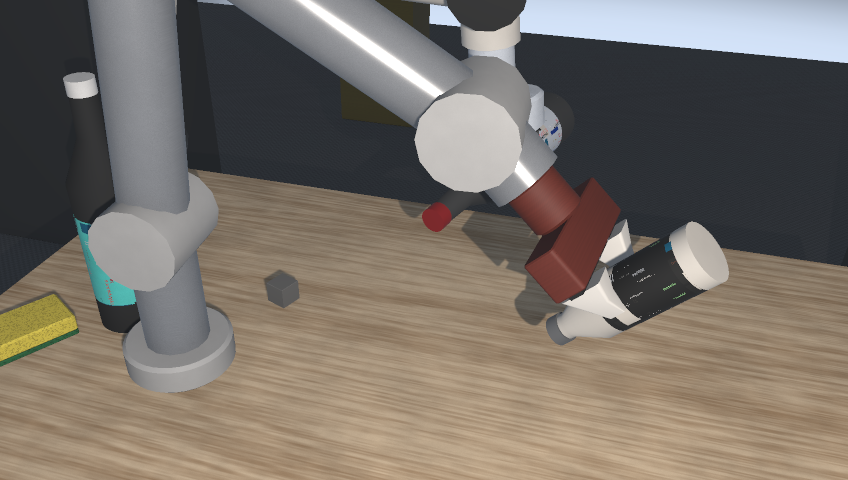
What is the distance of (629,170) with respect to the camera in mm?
3392

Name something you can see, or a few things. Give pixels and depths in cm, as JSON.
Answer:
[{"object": "block", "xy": [282, 290], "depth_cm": 92.5}]

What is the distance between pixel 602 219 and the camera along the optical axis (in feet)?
2.284

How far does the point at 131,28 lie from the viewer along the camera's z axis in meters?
0.622

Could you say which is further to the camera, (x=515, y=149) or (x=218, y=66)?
(x=218, y=66)

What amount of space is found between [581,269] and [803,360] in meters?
0.404

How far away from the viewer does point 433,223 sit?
87.2 cm

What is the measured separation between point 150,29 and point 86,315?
1.434 feet

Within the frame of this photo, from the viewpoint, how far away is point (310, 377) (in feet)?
2.736

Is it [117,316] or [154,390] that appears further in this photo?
[117,316]

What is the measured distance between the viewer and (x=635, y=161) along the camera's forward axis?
347.2cm

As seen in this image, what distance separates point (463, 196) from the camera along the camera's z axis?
891 mm

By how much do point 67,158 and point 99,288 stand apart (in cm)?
193.4

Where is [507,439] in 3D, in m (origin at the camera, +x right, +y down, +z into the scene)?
(0.084, 0.201, 0.761)

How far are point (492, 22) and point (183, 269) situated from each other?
16.45 inches

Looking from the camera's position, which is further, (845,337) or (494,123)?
(845,337)

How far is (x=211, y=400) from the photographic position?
0.802 m

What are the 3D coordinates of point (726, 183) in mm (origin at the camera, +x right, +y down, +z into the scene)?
(1320, -247, 3298)
